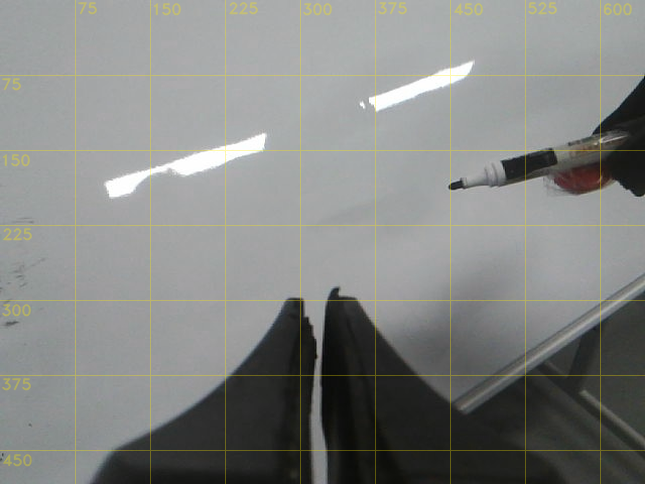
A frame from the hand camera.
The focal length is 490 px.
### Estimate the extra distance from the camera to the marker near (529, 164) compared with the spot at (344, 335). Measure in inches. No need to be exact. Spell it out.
Seven inches.

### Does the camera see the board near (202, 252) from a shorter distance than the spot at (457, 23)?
Yes.

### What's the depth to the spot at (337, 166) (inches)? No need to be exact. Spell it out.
Sixteen inches.

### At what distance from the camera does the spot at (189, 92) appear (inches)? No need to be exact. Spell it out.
Fourteen inches.

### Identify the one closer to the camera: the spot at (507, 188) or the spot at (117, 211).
The spot at (117, 211).

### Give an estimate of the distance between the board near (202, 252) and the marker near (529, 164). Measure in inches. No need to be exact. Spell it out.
Nine inches.

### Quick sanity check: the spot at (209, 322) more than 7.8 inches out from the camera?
Yes.

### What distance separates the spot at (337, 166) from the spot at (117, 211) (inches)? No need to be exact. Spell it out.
Seven inches.

